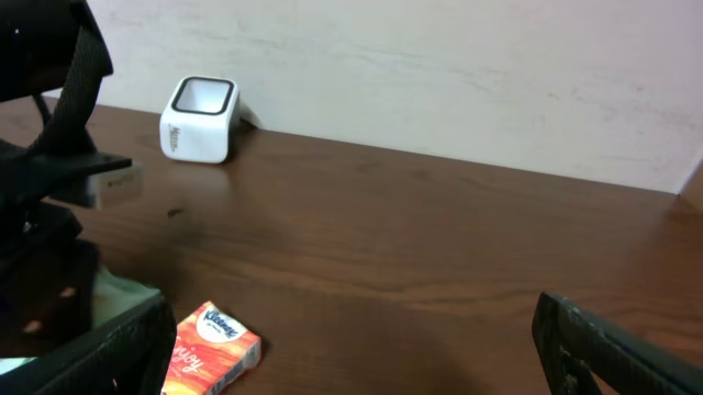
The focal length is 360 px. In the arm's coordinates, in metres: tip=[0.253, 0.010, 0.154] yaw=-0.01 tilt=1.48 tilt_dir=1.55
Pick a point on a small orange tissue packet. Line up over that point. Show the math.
Small orange tissue packet: pixel (218, 346)
Going straight down, the gripper lands: below the picture
Offset right in the picture ≈ -0.070 m
Offset up in the picture ≈ 0.082 m
Picture right, in the arm's axes = (cos(yaw), sin(yaw)) = (cos(-0.01), sin(-0.01)) = (1.000, -0.010)
Picture up, in the arm's axes = (-sin(yaw), cos(yaw)) = (0.010, 1.000)
Move = offset right * picture right + offset up * picture up = -0.070 * (1.000, -0.010) + 0.082 * (0.010, 1.000) = (-0.069, 0.083) m
Target = tip + move = (0.253, 0.010) + (-0.069, 0.083) = (0.184, 0.093) m
Length of the move = sqrt((-0.069)^2 + 0.083^2) = 0.108 m
Lined up already (within 0.02 m)? 0.108 >= 0.02, so no
